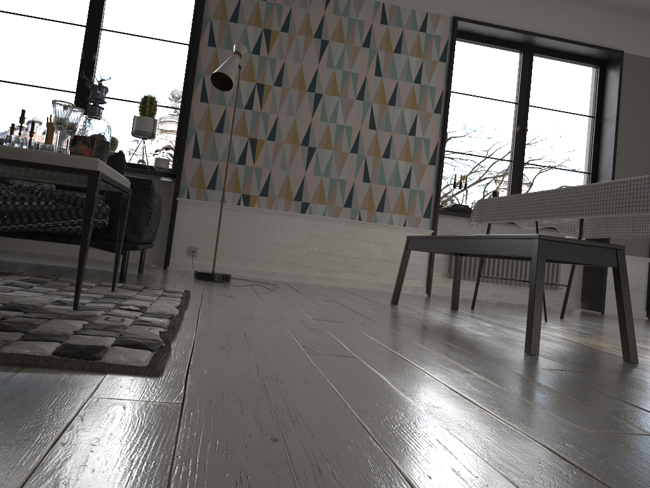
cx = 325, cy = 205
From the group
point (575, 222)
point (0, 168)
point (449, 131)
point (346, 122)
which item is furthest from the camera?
point (449, 131)

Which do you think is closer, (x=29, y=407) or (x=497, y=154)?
(x=29, y=407)

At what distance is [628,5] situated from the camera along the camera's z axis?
5459mm

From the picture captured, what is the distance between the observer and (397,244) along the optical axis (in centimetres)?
507

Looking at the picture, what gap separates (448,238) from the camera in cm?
303

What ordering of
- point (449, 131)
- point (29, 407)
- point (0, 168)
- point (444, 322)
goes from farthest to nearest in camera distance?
point (449, 131) > point (444, 322) > point (0, 168) > point (29, 407)

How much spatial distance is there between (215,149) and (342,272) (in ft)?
5.04

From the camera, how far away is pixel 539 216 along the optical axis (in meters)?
3.22

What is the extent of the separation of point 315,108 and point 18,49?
34.8 m

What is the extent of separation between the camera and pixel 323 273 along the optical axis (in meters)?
4.93

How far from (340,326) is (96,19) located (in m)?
3.90

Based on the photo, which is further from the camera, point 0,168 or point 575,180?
point 575,180

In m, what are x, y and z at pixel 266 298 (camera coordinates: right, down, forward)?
(-0.32, 0.51, 3.08)

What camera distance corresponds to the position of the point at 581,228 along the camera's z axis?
4.02 metres

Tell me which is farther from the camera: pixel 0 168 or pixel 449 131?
pixel 449 131

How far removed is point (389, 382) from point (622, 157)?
515 cm

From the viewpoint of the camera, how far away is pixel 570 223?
13.6 ft

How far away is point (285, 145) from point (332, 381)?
376cm

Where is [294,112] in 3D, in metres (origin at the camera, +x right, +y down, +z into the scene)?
(-0.27, -0.82, 4.96)

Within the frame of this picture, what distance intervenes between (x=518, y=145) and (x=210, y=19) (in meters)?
3.18

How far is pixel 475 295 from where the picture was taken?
3957 millimetres

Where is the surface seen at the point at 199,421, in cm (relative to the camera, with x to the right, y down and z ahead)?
(-20, 35, 90)

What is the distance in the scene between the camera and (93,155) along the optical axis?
229 cm
